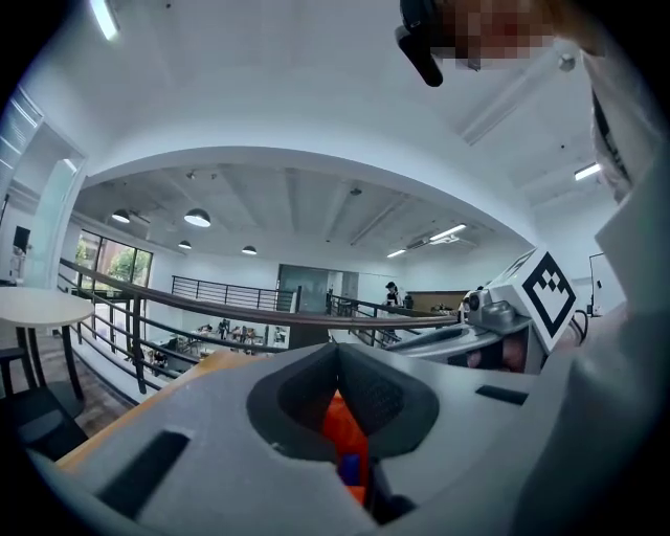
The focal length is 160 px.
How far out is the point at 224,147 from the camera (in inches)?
36.89

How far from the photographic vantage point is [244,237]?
5.968 metres

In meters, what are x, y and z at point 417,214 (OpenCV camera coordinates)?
(2.340, -1.497, 4.129)

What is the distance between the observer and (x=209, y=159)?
1.031m

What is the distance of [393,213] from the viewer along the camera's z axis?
426.4 centimetres

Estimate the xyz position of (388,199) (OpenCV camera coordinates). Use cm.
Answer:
(139.9, -175.0, 384.9)

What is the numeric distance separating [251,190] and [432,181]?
4261 mm

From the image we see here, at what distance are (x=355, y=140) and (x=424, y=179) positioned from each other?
722mm

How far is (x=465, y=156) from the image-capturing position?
1576mm

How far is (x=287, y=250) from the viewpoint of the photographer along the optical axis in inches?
243.16

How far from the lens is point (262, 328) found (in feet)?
21.130

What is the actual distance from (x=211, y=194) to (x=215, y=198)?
0.228m

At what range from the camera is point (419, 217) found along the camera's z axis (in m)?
4.253

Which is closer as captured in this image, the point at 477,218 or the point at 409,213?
the point at 477,218

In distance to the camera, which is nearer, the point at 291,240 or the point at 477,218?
the point at 477,218

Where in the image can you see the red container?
[340, 424]

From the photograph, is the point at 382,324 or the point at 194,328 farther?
the point at 194,328

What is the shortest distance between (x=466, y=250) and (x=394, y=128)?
193.88 inches
